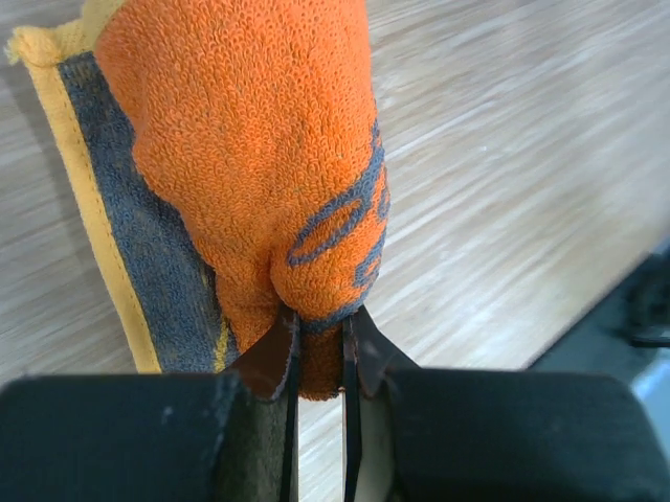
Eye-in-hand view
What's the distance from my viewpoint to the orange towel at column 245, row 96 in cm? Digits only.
9.0
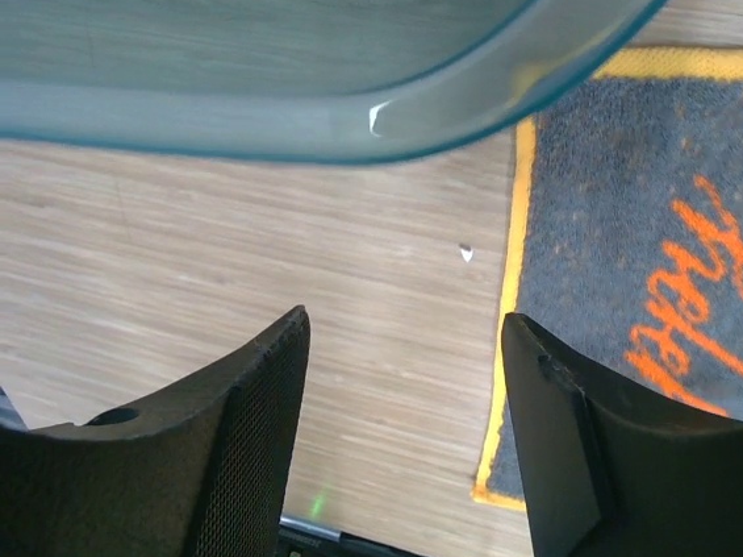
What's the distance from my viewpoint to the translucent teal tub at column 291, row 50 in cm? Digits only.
18.0
